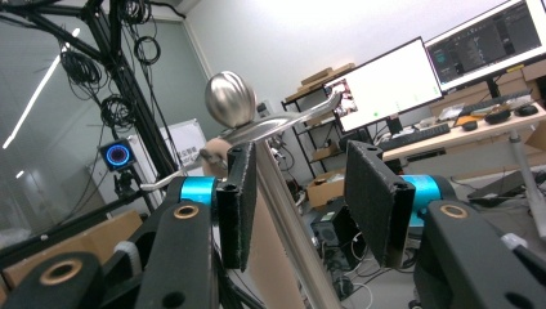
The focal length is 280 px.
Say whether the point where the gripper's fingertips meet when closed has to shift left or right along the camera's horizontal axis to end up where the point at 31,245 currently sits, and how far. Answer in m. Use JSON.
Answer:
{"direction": "left", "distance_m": 0.935}

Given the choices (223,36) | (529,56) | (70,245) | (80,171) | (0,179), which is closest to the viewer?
(529,56)

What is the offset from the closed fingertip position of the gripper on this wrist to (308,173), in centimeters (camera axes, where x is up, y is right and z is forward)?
(-23.5, 43.0, 339.8)

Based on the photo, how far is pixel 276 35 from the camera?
317.8cm

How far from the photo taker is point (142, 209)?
2260 millimetres

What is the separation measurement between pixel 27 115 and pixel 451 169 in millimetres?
3357

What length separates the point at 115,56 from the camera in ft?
4.81

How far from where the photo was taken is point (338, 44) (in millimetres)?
2846

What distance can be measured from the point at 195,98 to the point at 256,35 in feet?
3.63

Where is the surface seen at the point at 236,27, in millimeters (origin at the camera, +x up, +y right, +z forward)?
(1542, -452, 3411)

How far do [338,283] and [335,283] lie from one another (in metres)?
0.02

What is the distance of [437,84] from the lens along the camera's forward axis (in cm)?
151.0

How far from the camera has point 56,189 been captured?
245.8 cm

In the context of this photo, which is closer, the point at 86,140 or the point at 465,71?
the point at 465,71

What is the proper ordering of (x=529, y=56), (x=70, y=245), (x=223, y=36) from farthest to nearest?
1. (x=223, y=36)
2. (x=70, y=245)
3. (x=529, y=56)

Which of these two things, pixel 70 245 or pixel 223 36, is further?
pixel 223 36

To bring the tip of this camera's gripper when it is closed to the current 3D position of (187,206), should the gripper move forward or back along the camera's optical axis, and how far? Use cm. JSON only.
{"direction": "back", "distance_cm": 4.3}

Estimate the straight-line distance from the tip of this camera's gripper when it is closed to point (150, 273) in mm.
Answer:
70

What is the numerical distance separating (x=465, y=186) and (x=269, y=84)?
2.26 m

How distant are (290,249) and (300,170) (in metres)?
3.40

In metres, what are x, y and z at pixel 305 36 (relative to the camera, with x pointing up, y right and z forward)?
(1.260, 0.349, 3.002)

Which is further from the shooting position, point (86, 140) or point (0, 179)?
point (86, 140)

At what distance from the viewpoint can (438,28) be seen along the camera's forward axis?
2381 millimetres

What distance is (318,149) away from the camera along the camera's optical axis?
3.34 m

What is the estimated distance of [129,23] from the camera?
1.44 metres

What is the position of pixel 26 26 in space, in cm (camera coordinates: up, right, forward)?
(60.2, -116.5, 131.4)

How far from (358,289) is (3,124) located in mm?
2995
